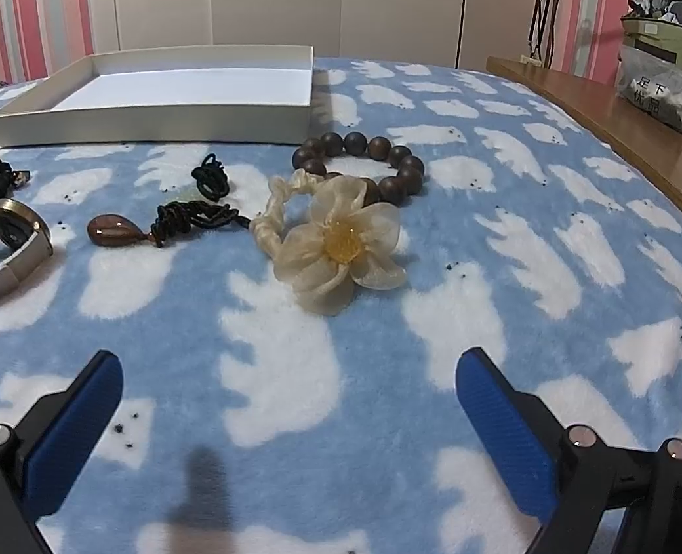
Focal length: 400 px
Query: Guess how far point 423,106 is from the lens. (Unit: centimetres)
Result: 40.2 centimetres
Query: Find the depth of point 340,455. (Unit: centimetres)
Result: 13.7 centimetres
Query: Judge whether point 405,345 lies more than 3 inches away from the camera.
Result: yes
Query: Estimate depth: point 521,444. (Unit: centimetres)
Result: 7.8 centimetres
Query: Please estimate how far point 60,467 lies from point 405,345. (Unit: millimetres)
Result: 142 millimetres
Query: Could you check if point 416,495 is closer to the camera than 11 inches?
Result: yes
